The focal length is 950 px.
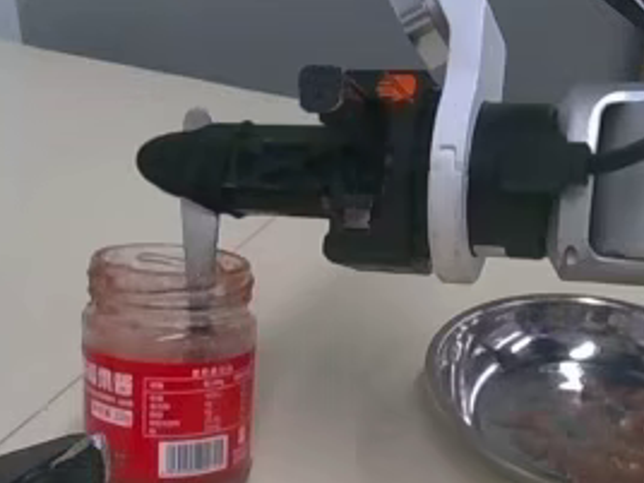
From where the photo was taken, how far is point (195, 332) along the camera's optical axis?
27.7cm

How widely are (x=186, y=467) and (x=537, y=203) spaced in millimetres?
130

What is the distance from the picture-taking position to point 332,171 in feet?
0.962

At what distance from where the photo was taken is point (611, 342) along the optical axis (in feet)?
1.306

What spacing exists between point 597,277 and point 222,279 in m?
0.112

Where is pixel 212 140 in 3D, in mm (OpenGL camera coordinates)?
(-34, 30, -310)

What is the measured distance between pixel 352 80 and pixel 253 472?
0.469ft

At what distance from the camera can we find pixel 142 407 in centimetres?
27.6

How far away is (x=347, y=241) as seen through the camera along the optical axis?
11.51 inches

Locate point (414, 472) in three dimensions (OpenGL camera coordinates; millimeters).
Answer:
(34, -84, -337)

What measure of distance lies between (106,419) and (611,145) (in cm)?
16.2

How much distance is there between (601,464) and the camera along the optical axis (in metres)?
0.342

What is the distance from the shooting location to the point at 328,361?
0.401 m

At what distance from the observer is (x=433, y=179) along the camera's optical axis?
26.7 cm

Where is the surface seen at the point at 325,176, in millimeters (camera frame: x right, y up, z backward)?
(1, 18, -294)

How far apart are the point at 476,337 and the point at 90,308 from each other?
171mm

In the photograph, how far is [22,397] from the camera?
0.370m
